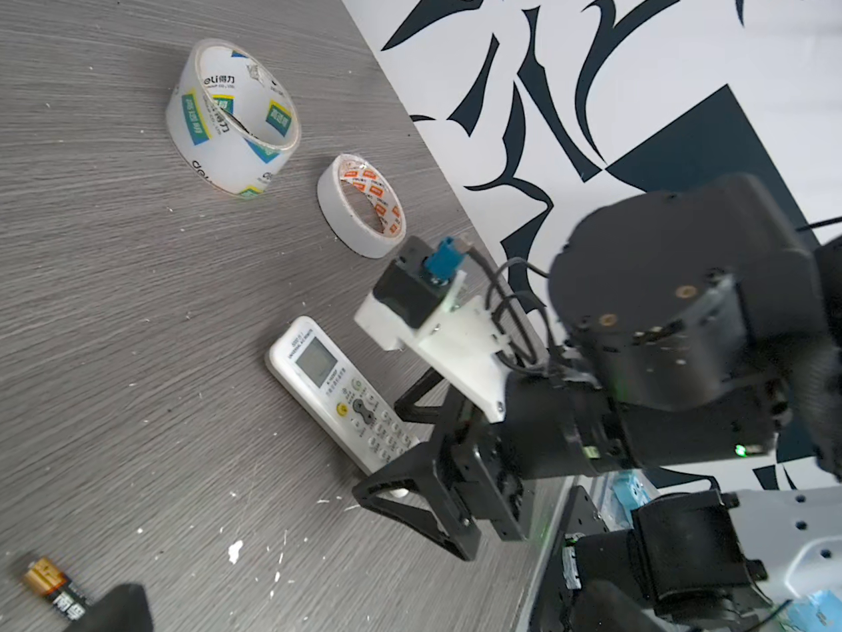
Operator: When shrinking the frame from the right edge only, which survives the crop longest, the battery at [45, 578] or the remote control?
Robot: the battery
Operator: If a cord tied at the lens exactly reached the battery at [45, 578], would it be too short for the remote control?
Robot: yes
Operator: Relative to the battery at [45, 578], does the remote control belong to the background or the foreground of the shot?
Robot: the background
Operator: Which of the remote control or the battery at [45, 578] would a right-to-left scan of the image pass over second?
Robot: the battery
